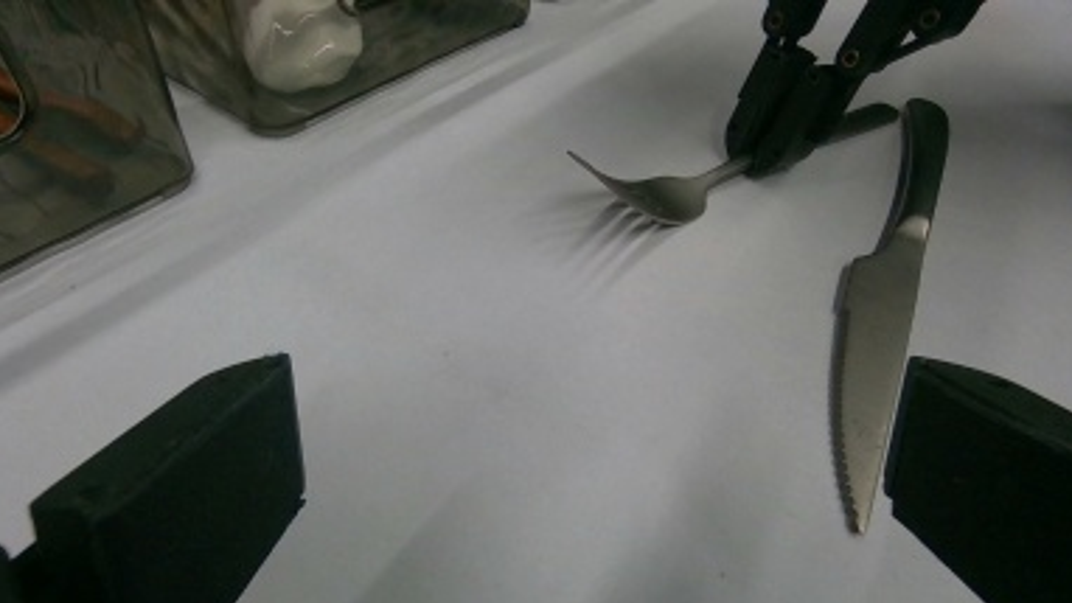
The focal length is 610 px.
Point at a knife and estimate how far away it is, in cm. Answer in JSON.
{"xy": [879, 295], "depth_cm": 18.7}
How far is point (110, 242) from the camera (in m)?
0.163
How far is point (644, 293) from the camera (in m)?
0.179
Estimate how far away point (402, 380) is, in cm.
14.9
